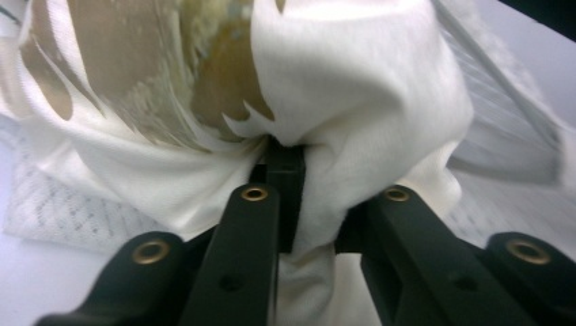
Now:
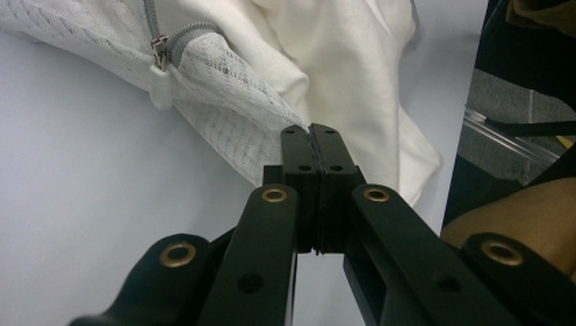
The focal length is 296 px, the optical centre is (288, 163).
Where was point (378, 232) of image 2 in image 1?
on the gripper
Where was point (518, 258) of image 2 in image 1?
on the gripper
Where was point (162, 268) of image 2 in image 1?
on the gripper
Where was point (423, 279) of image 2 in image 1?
on the gripper
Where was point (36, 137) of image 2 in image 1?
out of view
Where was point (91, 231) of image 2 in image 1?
out of view
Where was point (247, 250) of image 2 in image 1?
on the gripper
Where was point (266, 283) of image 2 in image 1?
on the gripper
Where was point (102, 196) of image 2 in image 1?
out of view
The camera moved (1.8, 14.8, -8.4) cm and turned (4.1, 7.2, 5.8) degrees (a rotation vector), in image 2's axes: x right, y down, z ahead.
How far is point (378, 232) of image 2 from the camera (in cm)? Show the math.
Same point in image 1: it moves with the camera, so can't triangulate
Estimated depth ≈ 6.3 cm
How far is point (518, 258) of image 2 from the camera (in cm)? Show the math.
Same point in image 1: it moves with the camera, so can't triangulate
Estimated depth ≈ 5.8 cm
